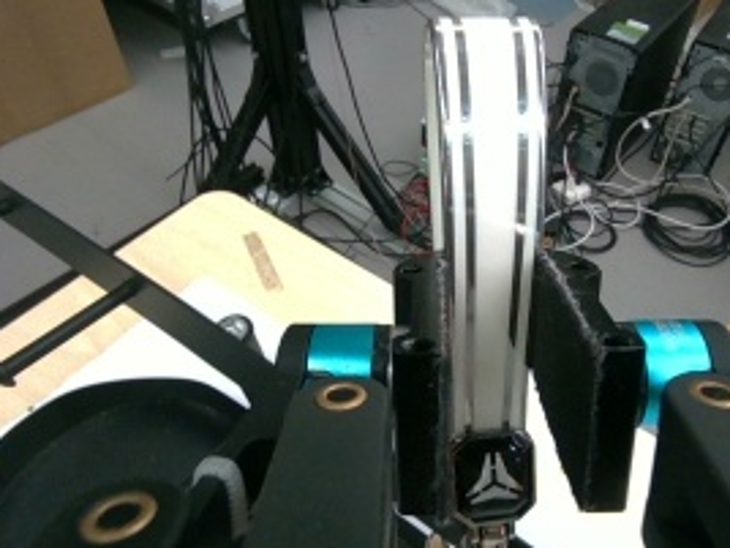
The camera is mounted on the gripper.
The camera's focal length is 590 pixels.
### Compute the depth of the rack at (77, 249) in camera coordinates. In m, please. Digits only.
0.19

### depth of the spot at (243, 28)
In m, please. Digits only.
1.92

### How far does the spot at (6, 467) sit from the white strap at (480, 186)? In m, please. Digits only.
0.33

